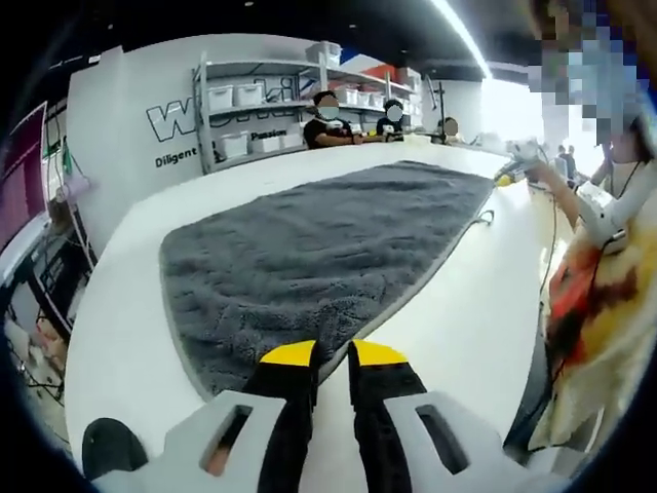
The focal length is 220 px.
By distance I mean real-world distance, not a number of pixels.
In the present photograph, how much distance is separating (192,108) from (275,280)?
2.801m

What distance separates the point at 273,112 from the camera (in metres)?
2.542

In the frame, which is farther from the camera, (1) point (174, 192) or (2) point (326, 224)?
(1) point (174, 192)

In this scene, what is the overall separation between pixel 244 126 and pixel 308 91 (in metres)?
1.186

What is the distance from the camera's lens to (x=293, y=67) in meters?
2.044

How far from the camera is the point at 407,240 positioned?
218 millimetres

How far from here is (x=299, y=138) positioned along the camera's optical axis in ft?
7.884

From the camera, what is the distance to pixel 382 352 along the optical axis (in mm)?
92

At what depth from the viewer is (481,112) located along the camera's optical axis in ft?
12.125

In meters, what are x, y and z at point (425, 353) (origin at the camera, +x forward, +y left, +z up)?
(0.113, -0.057, -0.066)

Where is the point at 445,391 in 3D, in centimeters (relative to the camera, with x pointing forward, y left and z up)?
(8.8, -6.2, -8.0)

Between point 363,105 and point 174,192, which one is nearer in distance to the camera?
point 174,192

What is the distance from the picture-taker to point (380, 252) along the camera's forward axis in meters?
0.200

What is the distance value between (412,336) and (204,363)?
13.4 cm

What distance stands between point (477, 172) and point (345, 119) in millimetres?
3460

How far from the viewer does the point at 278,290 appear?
16.4cm

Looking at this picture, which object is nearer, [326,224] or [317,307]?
[317,307]

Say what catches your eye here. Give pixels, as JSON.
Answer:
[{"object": "bright ceiling light strip", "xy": [462, 36]}, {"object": "wide white bench", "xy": [133, 309]}]
